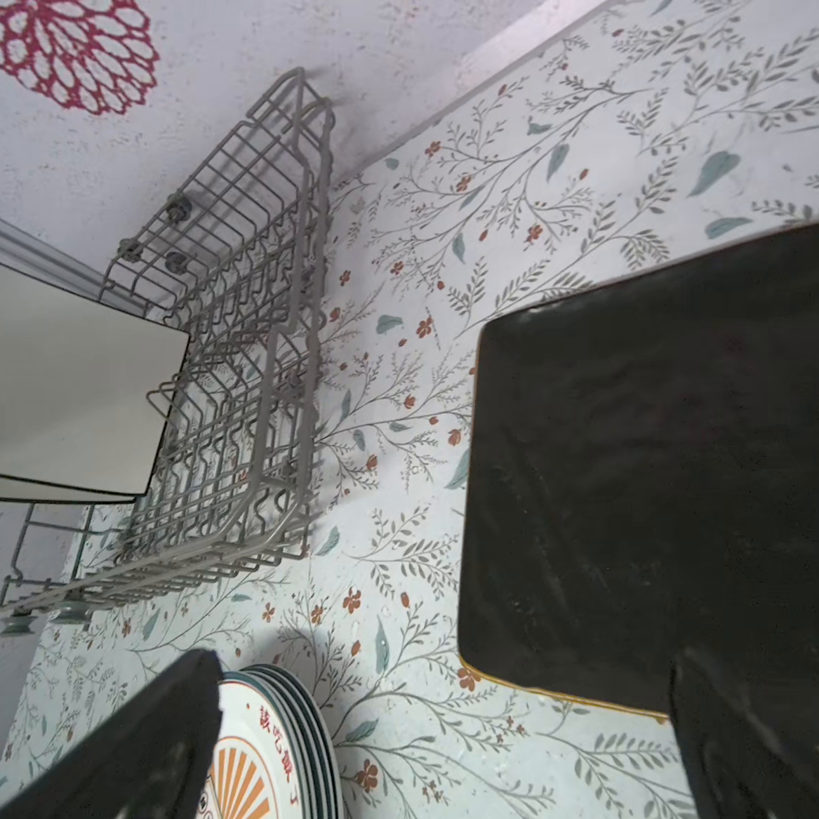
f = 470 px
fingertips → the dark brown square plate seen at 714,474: 18 cm
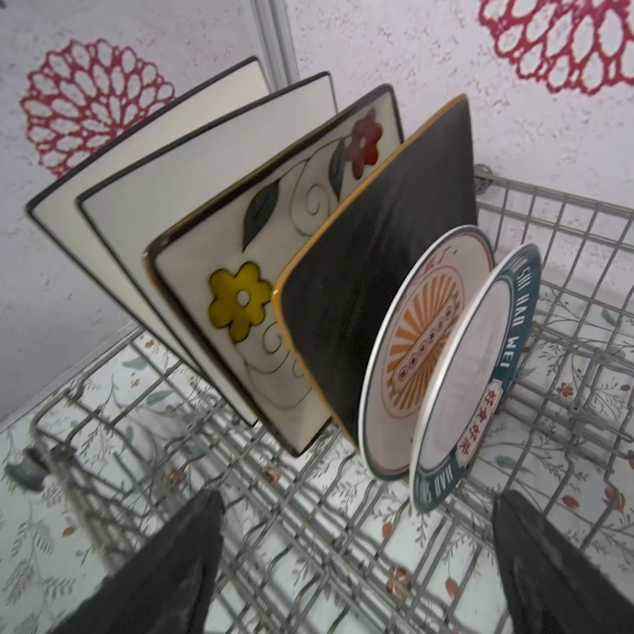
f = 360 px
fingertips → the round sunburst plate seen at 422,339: 17 cm
